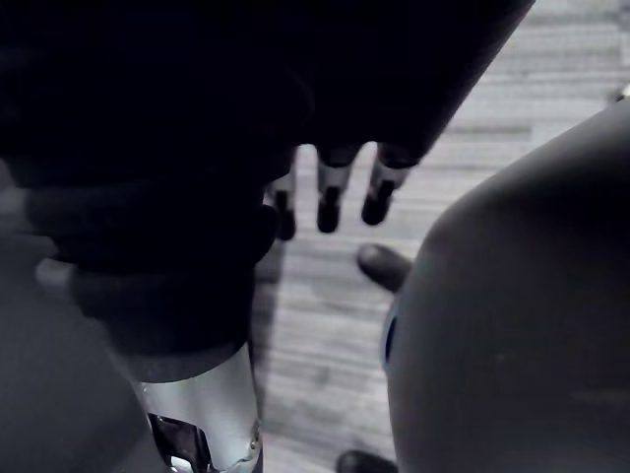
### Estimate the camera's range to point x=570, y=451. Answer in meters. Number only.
0.105

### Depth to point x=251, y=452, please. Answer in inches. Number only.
3.6

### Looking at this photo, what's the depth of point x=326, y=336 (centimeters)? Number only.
57.8

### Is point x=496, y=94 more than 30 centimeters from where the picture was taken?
yes

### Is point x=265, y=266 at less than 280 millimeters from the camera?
no

